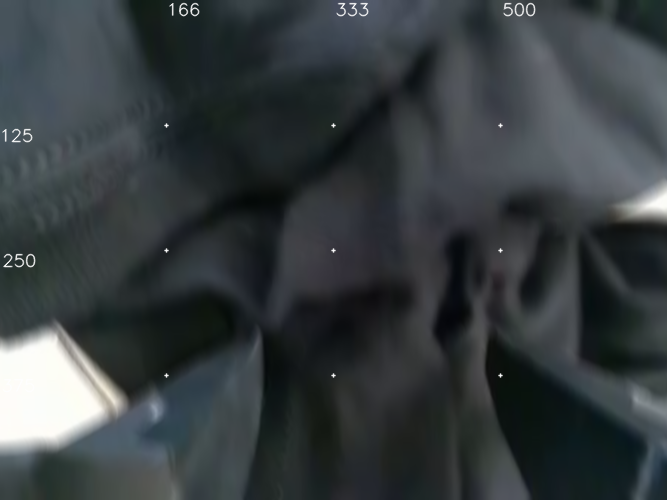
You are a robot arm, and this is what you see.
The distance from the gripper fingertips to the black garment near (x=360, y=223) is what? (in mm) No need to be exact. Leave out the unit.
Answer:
42
